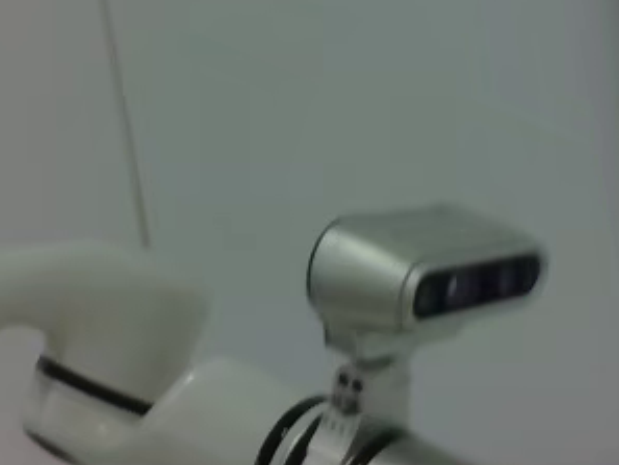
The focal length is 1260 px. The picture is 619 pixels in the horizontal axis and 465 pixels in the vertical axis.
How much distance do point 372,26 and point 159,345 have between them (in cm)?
40.5

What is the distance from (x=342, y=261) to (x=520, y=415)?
1.641 ft

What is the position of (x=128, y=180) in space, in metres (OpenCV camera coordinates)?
(-0.116, -0.033, 0.806)

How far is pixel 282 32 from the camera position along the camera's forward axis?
816mm

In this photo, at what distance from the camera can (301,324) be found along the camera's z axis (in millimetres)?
841

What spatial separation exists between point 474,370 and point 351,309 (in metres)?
0.47

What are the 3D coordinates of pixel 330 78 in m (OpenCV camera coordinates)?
(0.014, -0.102, 0.826)

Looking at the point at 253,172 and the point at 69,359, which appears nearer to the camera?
the point at 69,359

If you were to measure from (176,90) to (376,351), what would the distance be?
16.66 inches

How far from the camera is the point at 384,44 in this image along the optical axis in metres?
0.83

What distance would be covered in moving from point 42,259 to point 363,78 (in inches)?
15.66

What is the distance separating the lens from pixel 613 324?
34.77 inches

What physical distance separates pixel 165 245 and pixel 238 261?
4.9 centimetres

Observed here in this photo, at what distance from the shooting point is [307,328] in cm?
84.3

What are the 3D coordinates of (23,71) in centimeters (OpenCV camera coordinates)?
(-17.6, -9.9, 78.4)

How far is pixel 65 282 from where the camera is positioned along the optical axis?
0.47 metres

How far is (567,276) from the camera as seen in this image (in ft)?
2.87

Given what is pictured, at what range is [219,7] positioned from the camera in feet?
2.64

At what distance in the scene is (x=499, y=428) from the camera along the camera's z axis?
0.88 metres
